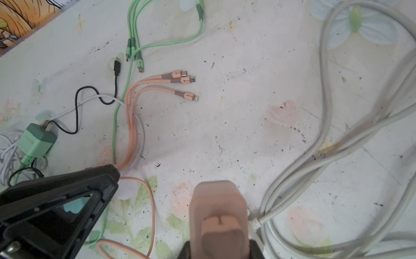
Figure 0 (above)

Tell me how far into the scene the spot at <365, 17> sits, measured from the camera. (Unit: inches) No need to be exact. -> 9
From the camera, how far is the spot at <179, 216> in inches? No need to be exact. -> 10
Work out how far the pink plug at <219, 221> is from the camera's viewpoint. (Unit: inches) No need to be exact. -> 3
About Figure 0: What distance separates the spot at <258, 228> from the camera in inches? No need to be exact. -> 8
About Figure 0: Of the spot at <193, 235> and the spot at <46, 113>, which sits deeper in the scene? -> spot at <46, 113>
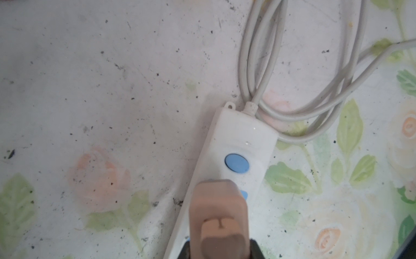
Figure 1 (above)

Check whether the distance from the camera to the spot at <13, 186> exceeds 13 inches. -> no
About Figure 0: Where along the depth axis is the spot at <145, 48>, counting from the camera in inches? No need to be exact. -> 13
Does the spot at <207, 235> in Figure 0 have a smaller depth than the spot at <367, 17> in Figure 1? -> yes
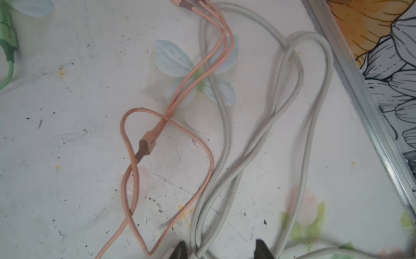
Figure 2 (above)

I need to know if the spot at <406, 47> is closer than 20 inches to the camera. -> yes
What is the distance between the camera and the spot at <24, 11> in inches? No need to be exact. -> 10
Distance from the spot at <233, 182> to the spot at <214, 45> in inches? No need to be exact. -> 6
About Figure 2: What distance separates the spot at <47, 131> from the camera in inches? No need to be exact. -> 9
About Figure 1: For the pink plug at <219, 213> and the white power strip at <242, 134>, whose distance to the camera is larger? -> white power strip
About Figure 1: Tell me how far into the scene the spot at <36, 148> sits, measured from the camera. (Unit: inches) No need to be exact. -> 6
